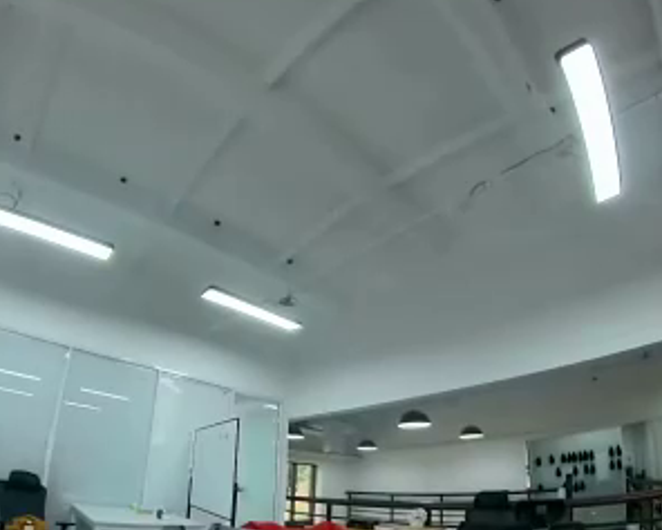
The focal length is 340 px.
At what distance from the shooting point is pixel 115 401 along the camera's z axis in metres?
2.997

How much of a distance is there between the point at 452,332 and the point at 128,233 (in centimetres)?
382.9

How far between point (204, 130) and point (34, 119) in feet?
5.086

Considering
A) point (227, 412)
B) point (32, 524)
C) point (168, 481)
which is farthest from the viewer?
point (227, 412)

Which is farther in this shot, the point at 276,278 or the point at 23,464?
the point at 276,278

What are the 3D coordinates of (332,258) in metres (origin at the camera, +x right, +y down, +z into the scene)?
(0.015, -0.085, 4.517)

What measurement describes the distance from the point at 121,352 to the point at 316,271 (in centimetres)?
272.1

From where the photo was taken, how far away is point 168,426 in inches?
133.78

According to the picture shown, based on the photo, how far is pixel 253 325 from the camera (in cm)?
517.0

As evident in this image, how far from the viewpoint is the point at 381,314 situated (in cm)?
483.1

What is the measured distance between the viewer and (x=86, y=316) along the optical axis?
3153 millimetres

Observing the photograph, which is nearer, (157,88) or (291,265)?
(157,88)

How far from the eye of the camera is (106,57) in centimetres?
212.9

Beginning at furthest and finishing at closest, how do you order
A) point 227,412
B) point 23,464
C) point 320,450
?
point 320,450, point 227,412, point 23,464

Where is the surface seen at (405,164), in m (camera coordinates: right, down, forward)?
(0.726, -0.952, 3.475)

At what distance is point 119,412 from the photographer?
297.9 cm

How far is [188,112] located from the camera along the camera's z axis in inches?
105.84

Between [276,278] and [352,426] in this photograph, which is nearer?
[276,278]

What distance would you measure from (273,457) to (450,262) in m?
3.670

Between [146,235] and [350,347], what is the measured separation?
10.309ft

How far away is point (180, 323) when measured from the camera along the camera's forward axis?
4.168m

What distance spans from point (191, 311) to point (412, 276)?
9.955ft

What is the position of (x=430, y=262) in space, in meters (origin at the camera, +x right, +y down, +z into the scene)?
(1.268, -0.049, 4.643)
